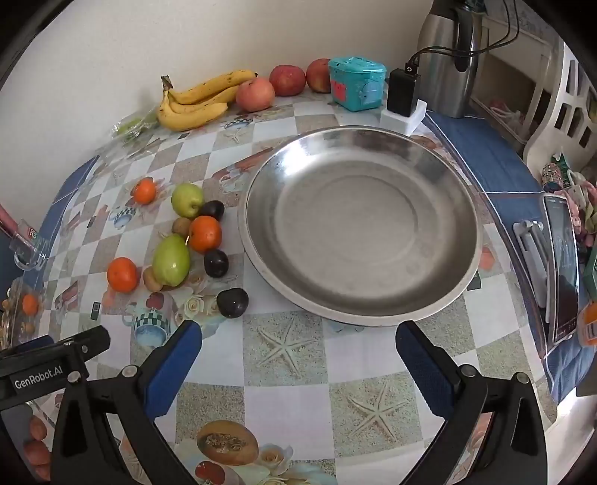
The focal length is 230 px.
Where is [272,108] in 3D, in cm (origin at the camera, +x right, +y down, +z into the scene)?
(-4.6, -27.5, 35.7)

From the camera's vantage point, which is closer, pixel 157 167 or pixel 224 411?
pixel 224 411

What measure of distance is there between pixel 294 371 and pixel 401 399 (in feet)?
0.287

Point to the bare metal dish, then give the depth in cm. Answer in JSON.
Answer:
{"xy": [448, 179], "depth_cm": 20.0}

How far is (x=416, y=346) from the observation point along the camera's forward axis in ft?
0.258

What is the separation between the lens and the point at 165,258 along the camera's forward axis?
18.6 cm

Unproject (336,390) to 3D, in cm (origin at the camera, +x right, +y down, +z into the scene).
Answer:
(2.9, 10.0, 14.9)

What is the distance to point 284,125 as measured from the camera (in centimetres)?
31.4

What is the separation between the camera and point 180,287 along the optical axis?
20.7 cm

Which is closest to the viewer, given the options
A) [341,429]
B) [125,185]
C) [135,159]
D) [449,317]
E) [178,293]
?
[341,429]

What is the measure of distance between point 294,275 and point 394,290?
0.283 ft

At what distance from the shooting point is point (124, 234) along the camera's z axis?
0.848ft

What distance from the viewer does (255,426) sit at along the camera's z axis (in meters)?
0.139

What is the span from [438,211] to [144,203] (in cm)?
37.6

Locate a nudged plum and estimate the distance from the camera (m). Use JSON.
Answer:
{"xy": [232, 302], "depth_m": 0.174}

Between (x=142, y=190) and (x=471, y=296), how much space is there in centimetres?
40.9

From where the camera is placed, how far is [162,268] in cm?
18.5

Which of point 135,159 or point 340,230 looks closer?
point 340,230

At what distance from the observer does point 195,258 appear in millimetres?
221
